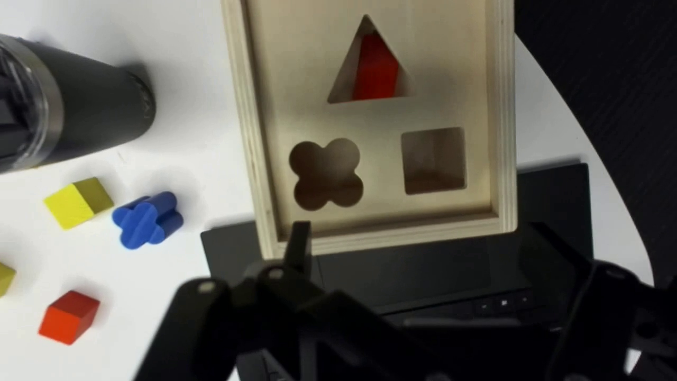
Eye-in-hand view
What distance is pixel <557, 343> from the camera at (millimetres)?
Answer: 79 millimetres
What's nearer the camera in this picture, pixel <230, 250> or pixel <303, 336>?
Answer: Pixel <303, 336>
Pixel <623, 179> closer than 3000 millimetres to the lens? (yes/no)
Answer: Yes
What distance separates pixel <433, 248> from the camera (millimetres)?
Answer: 354 millimetres
Relative to the camera, is pixel <3, 109> farther off than pixel <205, 247>? (yes/no)
Answer: No
Give the 3D distance separating pixel <433, 248> and pixel <623, 179>. I need it in millimetres.
Answer: 1193 millimetres
